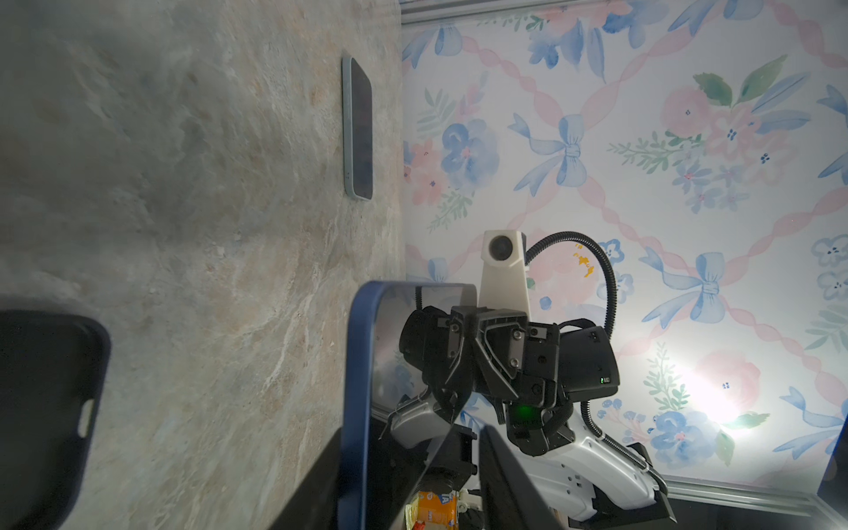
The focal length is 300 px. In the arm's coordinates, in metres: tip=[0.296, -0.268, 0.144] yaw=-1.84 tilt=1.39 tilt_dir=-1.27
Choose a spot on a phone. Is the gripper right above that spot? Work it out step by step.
Phone: at (357, 120)
Spot straight below the gripper: (94, 413)
Error right in the image: about 0.231 m
Error up in the image: about 0.249 m
Image right, in the arm's axes = (cos(yaw), sin(yaw)) = (cos(-1.84), sin(-1.84)) = (-0.266, -0.964)
Image up, in the arm's axes = (-sin(yaw), cos(yaw)) = (0.964, -0.266)
Move = error right * image right + error up * image up = 0.231 * (-0.266, -0.964) + 0.249 * (0.964, -0.266) = (0.179, -0.289) m
Goal = tip + move = (0.296, -0.268) + (0.179, -0.289) = (0.475, -0.557) m
Length of the move = sqrt(0.179^2 + (-0.289)^2) = 0.340 m
Lined up (within 0.02 m)? 0.340 >= 0.02, so no
